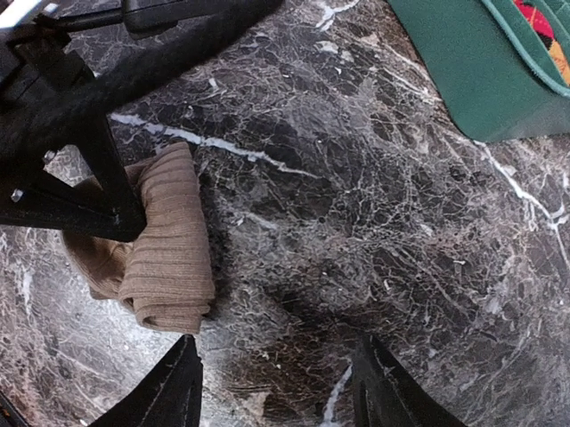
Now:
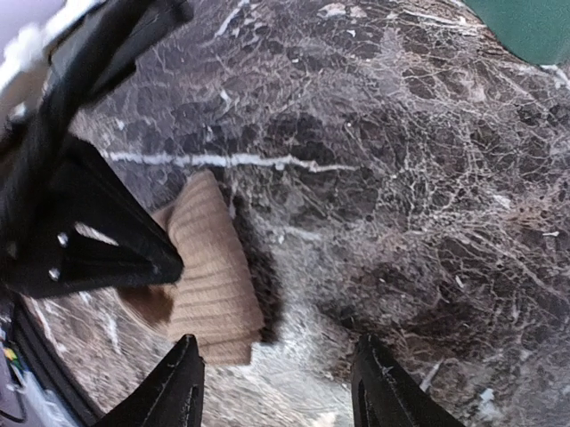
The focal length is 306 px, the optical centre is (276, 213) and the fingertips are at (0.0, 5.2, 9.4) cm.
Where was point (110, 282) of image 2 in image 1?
[67, 222]
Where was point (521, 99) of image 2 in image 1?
[454, 160]
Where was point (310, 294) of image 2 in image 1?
[258, 275]
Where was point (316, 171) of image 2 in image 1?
[284, 171]
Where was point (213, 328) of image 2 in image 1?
[172, 289]
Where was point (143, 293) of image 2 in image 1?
[89, 245]
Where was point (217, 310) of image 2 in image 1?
[179, 272]
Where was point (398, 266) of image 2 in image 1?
[339, 264]
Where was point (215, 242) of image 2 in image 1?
[188, 207]
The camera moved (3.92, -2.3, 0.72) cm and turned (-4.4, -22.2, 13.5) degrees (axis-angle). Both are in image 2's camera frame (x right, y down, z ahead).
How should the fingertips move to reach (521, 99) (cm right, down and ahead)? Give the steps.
In image 1: (454, 160)
Lens distortion: too large to triangulate
Depth by eye ~ 10.6 cm
Right of the camera ~ 11.7 cm
Down from the camera ~ -5.5 cm
From the fingertips = (right, down, depth) - fingertips = (11.7, -5.5, 10.6) - (0.0, 5.2, 9.4) = (11.7, -10.7, 1.2) cm
Between the fingers? no
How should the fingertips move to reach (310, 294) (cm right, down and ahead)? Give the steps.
In image 1: (258, 275)
Lens distortion: small
Corrected for the turn = (258, 275) rotated by (4.4, 22.2, -13.5) degrees = (392, 242)
Parallax in x = 392 - 310 = 82 px
Pixels from centre = 392 - 276 = 116 px
Depth = (focal length * move right - pixels from centre * move ahead) / parallax = (306 * 3.92 - 116 * 0.72) / 82 = (1199.52 - 83.52) / 82 = 1116 / 82 = 13.6 cm
Right of the camera = (x - centre x) * depth / focal length = (310 - 276) * 13.6 / 306 = 1.5 cm
Down from the camera = (y - centre y) * depth / focal length = (294 - 213) * 13.6 / 306 = 3.6 cm
From the fingertips = (right, down, depth) - fingertips = (1.5, 3.6, 13.6) - (0.0, 5.2, 9.4) = (1.5, -1.6, 4.2) cm
Between the fingers? no
